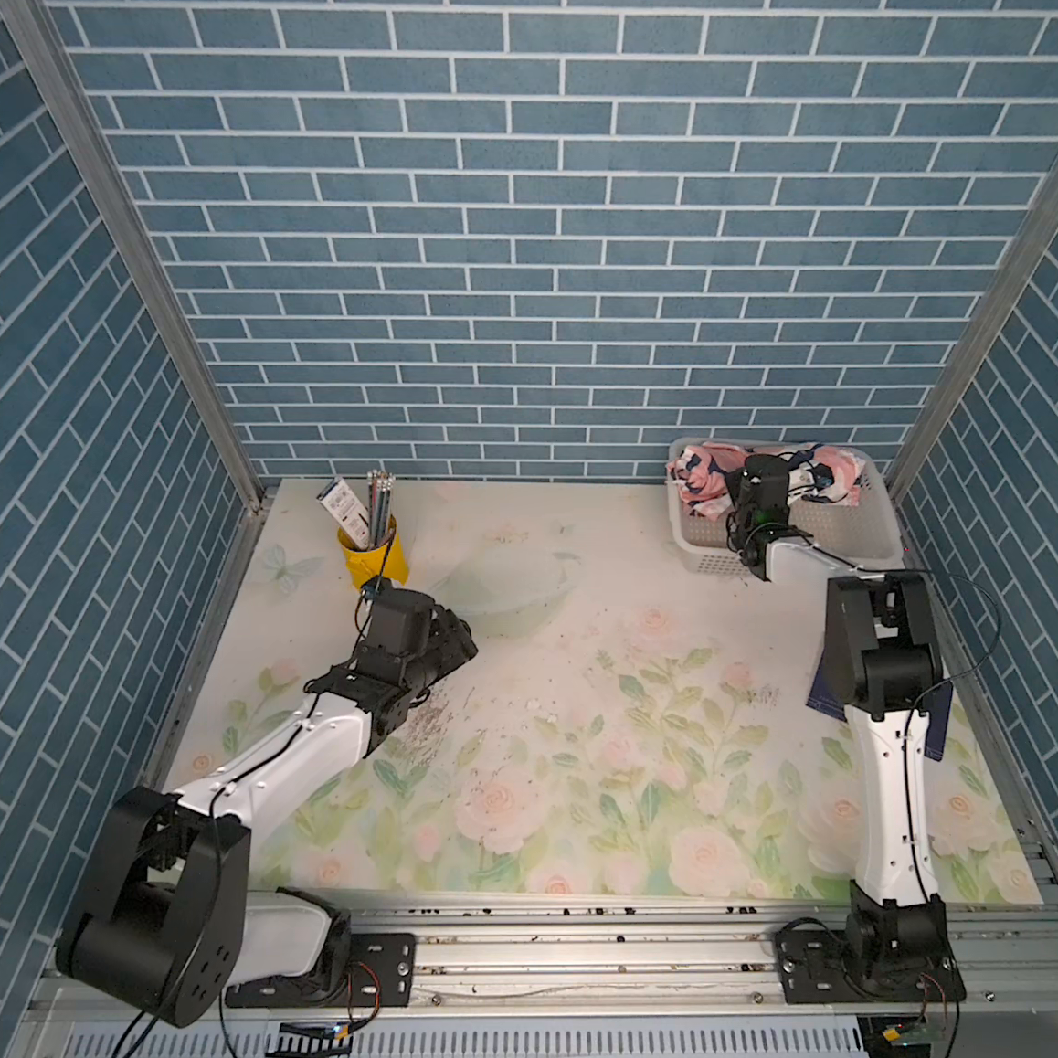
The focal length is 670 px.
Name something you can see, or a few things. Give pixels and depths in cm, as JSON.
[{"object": "pens in cup", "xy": [379, 486], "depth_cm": 99.9}]
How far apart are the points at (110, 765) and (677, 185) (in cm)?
103.7
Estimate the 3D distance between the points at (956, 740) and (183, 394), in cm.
125.4
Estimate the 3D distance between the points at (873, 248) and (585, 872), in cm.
90.7
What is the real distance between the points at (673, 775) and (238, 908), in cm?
59.1
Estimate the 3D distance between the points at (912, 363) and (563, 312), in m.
0.56
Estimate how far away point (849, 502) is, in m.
1.11
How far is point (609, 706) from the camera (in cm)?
96.1
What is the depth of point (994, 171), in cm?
85.2
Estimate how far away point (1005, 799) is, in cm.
89.2
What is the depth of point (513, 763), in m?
0.91
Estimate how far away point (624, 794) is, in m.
0.88
